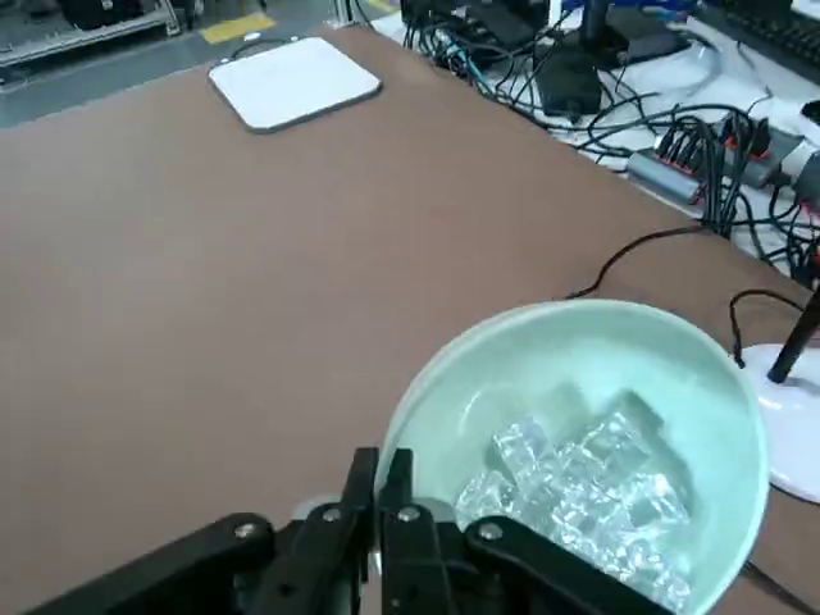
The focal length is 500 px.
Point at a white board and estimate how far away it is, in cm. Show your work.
Pixel: (288, 83)
Endpoints: (228, 102), (355, 63)
Apparent size = √((355 − 228)² + (102 − 63)²) = 133 px
Physical size ≈ 24.0 cm
Depth = focal length × physical size / apparent size = 500 × 24.0 / 133 = 90.2 cm
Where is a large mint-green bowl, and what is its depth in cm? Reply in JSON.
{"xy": [554, 361], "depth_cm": 17.5}
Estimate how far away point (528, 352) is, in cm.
17.2
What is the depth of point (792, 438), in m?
0.374
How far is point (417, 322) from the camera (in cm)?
49.8
